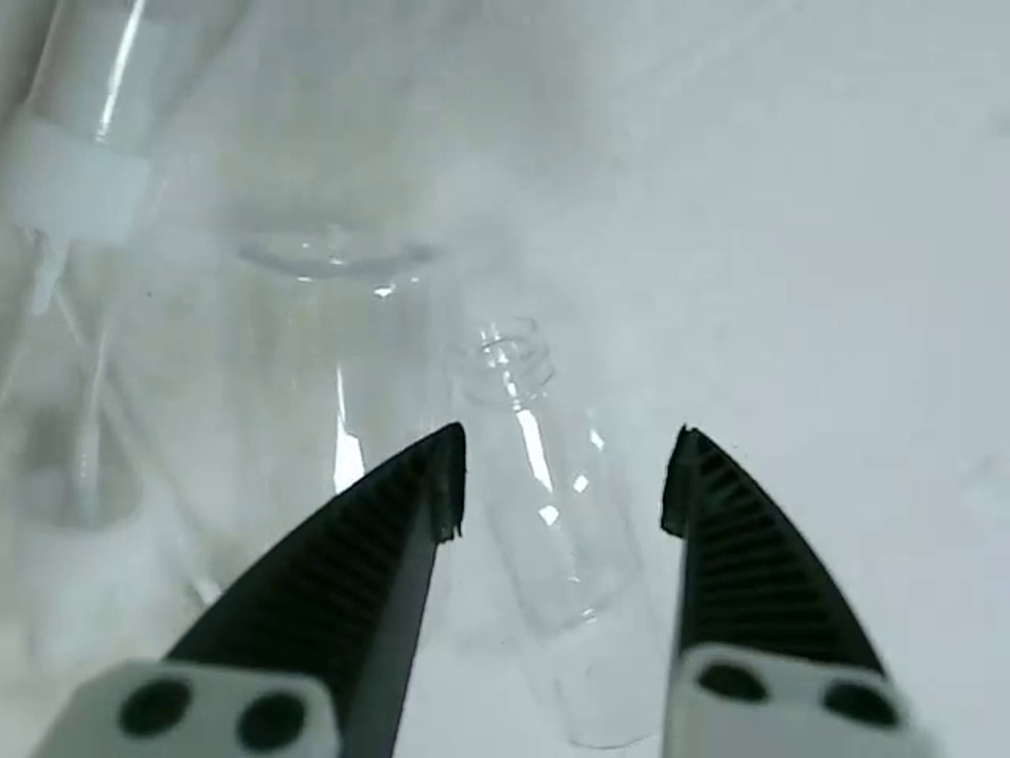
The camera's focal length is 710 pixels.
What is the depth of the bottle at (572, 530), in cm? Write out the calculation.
Physical size ≈ 3.8 cm
Opposite edges: (498, 547), (625, 519)
Size in pixels = √((625 - 498)² + (547 - 519)²) = 130 px
Distance = focal length × physical size / size in pixels = 710 × 3.8 / 130 = 20.8 cm
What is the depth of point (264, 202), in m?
0.153
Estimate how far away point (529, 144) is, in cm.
16.7
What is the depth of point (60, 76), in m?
0.135
